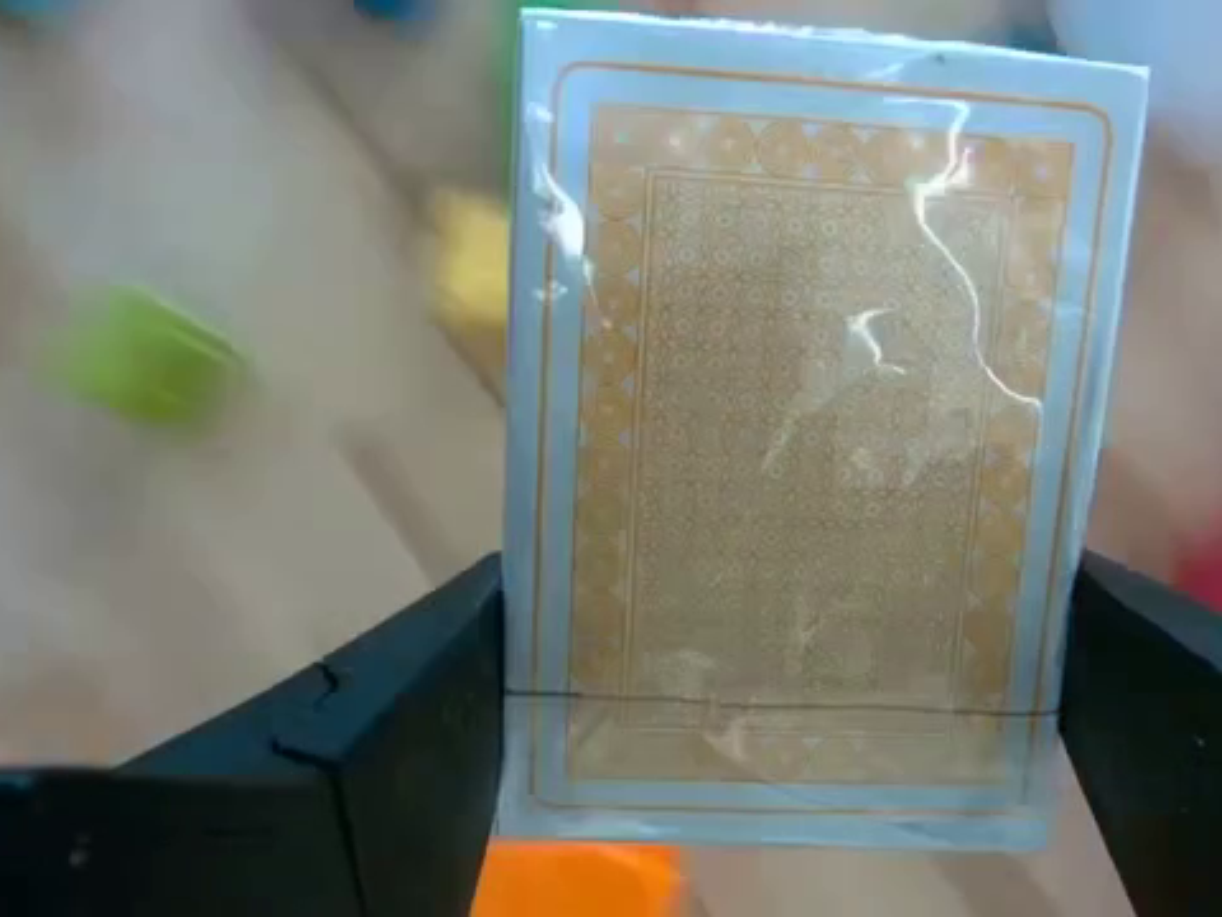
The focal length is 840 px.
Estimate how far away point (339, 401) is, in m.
0.246
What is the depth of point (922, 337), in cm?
8.9
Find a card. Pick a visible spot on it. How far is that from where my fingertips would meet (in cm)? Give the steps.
Where the fingertips would meet: pixel (801, 597), depth ≈ 10.9 cm
Card: pixel (810, 459), depth ≈ 9.0 cm
Ahead = object depth − fingertip depth = 9.0 − 10.9 = -1.9 cm
Right of the fingertips ≈ -0.1 cm
Down from the fingertips ≈ -1.8 cm
Total distance = √(ahead² + right² + down²) = √((-1.9)² + (-0.1)² + (-1.8)²) = 2.6 cm
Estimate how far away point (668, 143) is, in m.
0.084
